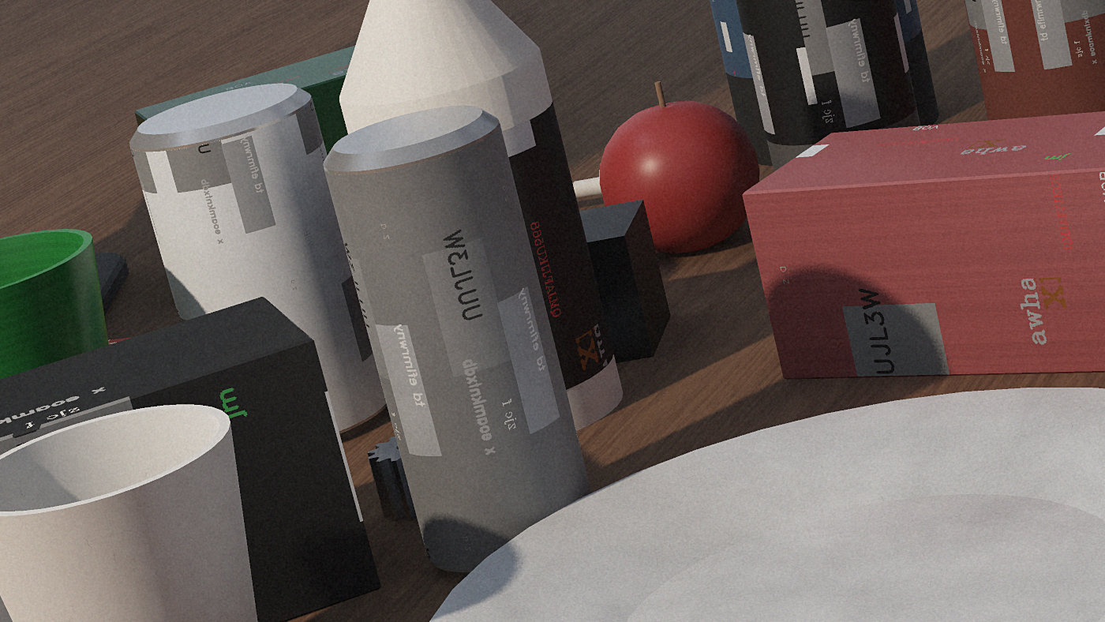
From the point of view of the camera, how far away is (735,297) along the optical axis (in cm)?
106.3

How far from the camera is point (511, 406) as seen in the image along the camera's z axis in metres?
0.829

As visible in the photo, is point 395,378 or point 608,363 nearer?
point 395,378

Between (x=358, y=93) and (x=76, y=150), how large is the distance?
755mm

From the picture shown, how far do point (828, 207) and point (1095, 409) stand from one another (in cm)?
13.7

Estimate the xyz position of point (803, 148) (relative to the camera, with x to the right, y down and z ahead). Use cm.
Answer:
(9.7, -6.3, 109.4)

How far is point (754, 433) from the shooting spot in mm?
865

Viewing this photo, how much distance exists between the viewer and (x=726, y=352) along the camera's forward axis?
3.286 feet

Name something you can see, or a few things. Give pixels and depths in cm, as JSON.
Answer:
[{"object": "can", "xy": [457, 328], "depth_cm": 81.9}]

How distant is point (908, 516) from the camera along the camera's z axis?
2.638 ft

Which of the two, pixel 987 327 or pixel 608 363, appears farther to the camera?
pixel 608 363

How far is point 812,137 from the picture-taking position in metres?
1.090

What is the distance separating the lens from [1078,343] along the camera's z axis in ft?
2.924

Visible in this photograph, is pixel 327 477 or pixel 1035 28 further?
pixel 1035 28

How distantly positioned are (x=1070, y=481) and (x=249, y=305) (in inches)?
10.38

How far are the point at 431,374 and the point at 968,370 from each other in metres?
0.193

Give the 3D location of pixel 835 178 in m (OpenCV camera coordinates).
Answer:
(0.092, -0.043, 0.928)

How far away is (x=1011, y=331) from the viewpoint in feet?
2.962
